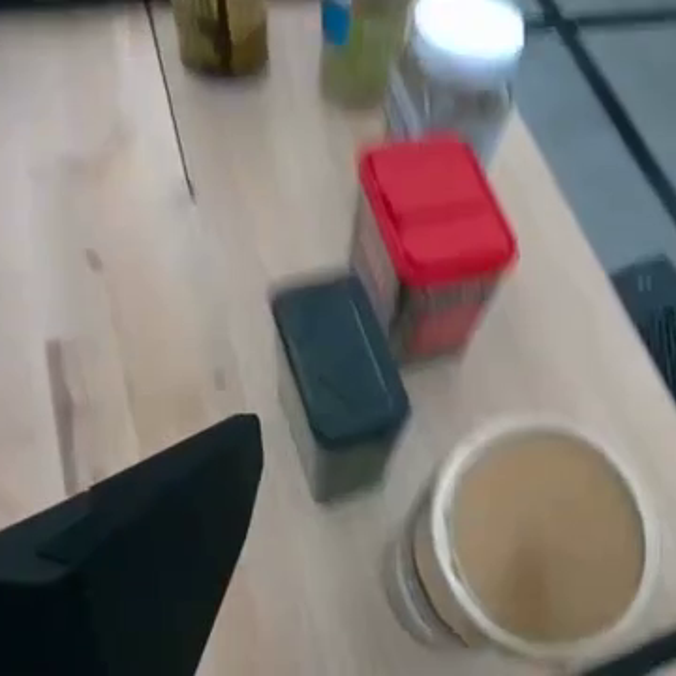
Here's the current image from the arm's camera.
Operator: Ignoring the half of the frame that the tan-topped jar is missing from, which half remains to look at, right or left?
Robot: Right
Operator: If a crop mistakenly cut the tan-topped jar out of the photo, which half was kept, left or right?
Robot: Left
